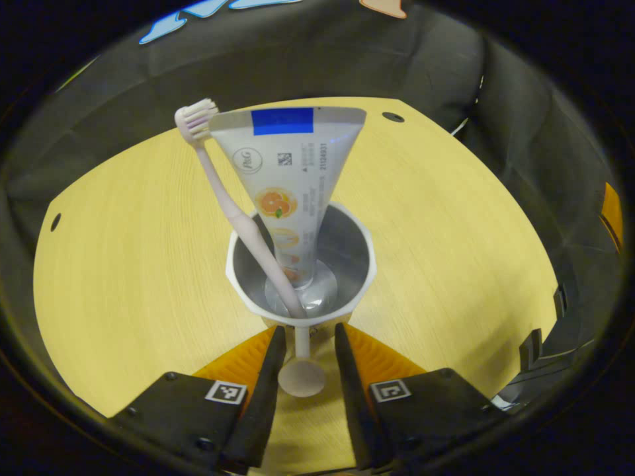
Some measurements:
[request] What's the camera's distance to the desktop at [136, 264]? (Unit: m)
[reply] 0.215 m.
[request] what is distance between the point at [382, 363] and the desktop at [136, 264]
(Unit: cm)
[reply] 31.7 cm.
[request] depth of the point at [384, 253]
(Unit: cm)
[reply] 25.5 cm.
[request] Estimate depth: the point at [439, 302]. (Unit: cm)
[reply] 22.8 cm.
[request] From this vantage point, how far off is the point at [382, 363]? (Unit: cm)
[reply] 8.4 cm.
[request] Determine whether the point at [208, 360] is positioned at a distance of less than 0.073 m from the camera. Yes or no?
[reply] No.
